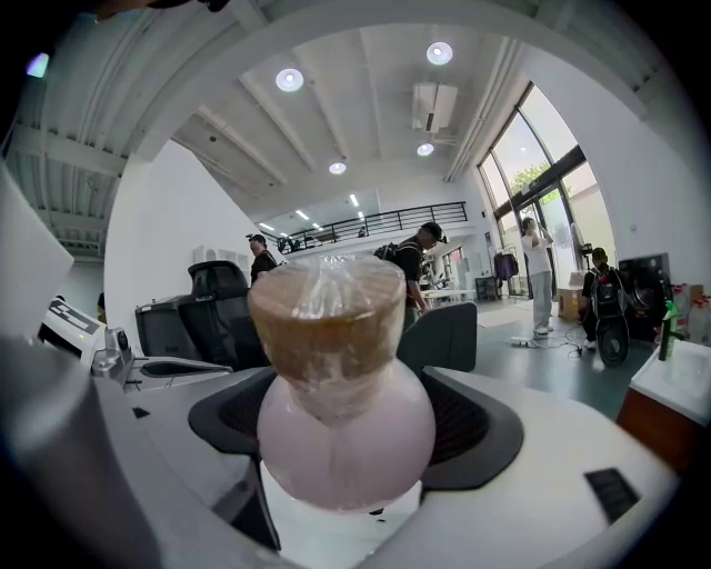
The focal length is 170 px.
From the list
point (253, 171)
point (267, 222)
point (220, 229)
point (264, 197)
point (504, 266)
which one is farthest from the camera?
point (267, 222)

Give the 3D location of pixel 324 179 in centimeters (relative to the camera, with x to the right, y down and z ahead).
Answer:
(-96.1, -354.8, 506.1)

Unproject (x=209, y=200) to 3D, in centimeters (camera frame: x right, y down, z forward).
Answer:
(-225.3, -131.7, 197.2)

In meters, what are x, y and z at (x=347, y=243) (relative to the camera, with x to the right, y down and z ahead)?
(-0.212, -1.363, 5.496)

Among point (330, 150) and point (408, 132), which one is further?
point (330, 150)

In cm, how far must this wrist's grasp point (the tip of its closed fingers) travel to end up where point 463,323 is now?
73.9

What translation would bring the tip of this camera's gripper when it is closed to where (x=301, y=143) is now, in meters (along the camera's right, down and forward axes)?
(-1.473, -4.076, 3.731)

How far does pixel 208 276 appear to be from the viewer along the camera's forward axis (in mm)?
607

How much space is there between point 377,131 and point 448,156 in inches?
106.43

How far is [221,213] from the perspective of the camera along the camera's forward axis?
2.244 meters

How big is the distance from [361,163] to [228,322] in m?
6.026

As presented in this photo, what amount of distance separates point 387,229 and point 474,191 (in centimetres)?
313.0

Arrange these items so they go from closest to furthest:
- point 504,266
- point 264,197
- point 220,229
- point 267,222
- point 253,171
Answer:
point 220,229
point 504,266
point 253,171
point 264,197
point 267,222

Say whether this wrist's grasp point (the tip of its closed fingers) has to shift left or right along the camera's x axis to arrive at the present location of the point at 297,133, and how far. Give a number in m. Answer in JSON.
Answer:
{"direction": "left", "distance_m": 1.519}

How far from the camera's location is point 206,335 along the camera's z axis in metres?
0.673

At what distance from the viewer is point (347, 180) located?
5051mm

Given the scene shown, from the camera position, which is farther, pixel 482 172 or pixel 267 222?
pixel 267 222

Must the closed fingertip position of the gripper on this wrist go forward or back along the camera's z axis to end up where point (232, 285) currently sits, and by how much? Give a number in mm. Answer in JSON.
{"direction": "forward", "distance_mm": 571}

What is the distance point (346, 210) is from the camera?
5.642 metres

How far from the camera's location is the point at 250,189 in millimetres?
4750

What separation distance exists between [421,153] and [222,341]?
589.0 cm

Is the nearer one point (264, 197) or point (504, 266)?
point (504, 266)

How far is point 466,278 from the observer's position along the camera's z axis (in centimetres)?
509.3

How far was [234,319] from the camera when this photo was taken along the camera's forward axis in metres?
0.694

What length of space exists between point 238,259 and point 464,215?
6.608 meters

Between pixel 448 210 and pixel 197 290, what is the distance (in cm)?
646.1

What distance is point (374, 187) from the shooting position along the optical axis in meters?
5.052
